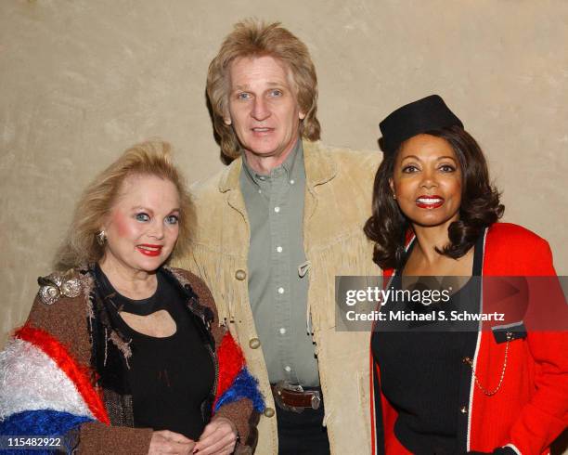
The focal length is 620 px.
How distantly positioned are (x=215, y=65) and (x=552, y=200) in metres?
1.81

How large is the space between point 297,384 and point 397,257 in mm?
725

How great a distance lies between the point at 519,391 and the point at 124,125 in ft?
7.28

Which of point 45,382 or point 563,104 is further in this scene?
point 563,104

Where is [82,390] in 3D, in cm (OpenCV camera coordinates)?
(-70, 56, 213)

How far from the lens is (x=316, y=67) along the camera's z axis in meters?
3.13

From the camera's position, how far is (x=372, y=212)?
273 centimetres

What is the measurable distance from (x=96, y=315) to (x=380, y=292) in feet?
3.88

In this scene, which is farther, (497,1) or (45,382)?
(497,1)

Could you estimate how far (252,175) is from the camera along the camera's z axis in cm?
286

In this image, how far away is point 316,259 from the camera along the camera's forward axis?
2.70m

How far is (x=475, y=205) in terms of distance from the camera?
7.77ft

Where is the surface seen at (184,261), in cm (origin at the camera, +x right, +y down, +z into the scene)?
(-47, 16, 291)

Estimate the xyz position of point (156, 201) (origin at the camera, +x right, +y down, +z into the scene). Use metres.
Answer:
(-0.49, -0.10, 2.38)

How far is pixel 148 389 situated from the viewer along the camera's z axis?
2246 mm

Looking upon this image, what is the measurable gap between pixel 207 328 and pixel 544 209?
72.0 inches

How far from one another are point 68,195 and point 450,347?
2068mm

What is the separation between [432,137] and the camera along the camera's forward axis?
2.40 metres

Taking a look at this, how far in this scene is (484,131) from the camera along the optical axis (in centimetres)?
311

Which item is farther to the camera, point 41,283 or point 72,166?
point 72,166

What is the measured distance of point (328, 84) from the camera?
124 inches
